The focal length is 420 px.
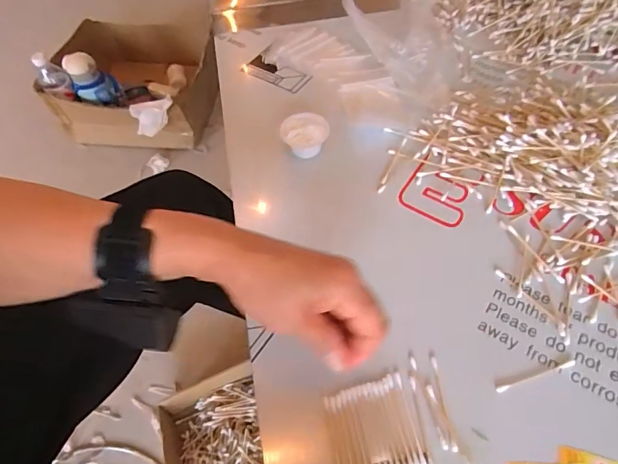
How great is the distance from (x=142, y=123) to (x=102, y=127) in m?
0.160

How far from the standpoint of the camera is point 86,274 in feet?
0.898

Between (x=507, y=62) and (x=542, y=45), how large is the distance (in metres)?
0.045

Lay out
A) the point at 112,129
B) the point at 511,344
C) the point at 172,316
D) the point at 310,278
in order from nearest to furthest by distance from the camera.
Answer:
the point at 310,278, the point at 511,344, the point at 172,316, the point at 112,129

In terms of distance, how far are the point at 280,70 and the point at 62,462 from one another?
0.737m

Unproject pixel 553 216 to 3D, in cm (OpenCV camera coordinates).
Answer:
(24.9, -1.6, 43.2)

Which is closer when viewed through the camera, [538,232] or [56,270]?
[56,270]

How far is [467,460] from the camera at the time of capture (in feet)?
1.044

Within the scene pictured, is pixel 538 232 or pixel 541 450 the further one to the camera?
pixel 538 232

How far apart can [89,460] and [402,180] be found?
0.701 metres

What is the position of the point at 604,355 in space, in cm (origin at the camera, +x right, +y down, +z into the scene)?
(25.0, 10.4, 35.9)

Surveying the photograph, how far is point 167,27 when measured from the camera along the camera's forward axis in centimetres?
128.3

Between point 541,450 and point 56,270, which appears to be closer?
point 56,270

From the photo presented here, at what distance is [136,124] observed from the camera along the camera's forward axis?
1.087 metres

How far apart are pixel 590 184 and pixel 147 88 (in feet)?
3.735

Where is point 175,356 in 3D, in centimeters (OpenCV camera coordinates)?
(-26.4, 24.5, 83.8)

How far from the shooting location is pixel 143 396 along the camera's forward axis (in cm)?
79.4

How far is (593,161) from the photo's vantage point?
0.434 metres

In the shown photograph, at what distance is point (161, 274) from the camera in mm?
281

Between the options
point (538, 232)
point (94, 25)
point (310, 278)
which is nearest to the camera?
point (310, 278)

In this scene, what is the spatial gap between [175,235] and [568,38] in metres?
0.579

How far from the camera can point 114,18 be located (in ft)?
4.242

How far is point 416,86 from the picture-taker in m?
0.536
